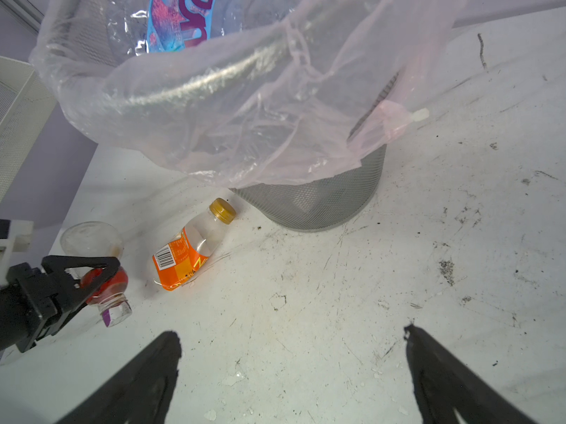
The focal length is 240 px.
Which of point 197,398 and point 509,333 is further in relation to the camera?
point 197,398

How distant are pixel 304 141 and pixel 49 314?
32.4 cm

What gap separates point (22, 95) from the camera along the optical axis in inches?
15.94

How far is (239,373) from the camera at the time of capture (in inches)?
12.61

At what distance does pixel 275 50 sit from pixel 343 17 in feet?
0.078

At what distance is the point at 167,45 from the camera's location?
0.551 ft

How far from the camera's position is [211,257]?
39.5 centimetres

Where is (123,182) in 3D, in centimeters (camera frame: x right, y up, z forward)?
(-35.5, 6.3, 53.9)

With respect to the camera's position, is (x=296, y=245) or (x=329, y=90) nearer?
(x=329, y=90)

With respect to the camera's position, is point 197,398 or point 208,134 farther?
point 197,398

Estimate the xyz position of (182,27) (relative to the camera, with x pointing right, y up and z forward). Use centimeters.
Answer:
(-6.9, 12.0, 16.3)

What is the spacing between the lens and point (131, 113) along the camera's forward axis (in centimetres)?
10.4

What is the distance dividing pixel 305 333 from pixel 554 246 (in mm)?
296

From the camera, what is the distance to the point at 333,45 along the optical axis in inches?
3.10

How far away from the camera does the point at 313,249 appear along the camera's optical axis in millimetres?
342

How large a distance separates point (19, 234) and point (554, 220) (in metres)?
0.632

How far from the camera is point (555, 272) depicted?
0.246 m

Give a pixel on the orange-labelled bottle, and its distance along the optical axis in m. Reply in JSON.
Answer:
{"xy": [189, 253], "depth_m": 0.370}
